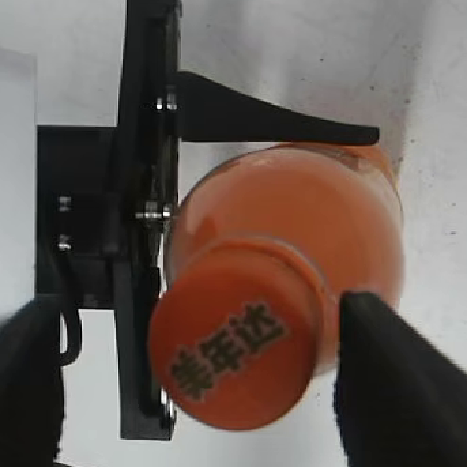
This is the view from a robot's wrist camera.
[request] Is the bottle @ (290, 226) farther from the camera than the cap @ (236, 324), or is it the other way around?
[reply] The bottle
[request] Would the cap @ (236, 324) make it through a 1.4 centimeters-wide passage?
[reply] No
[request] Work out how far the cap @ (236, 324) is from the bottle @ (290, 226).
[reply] 1.7 inches
